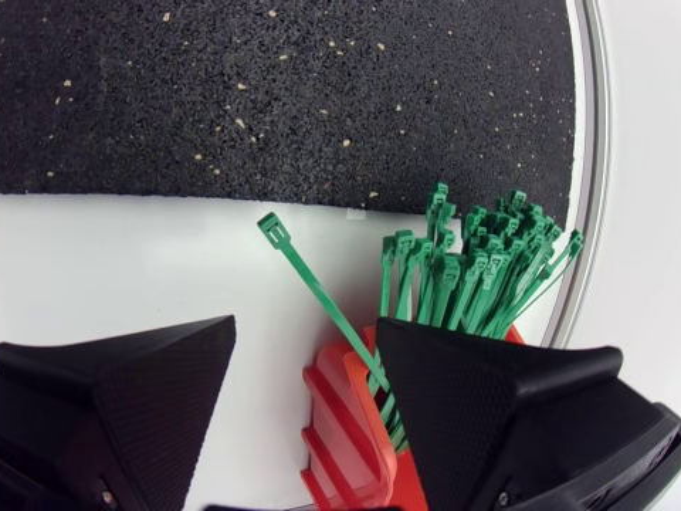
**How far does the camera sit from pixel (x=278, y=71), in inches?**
About 6.1 inches

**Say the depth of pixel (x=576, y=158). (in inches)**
About 14.0 inches

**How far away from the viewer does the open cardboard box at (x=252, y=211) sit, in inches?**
Can't see any open cardboard box

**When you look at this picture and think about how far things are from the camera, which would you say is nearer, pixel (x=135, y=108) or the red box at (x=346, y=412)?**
Pixel (x=135, y=108)

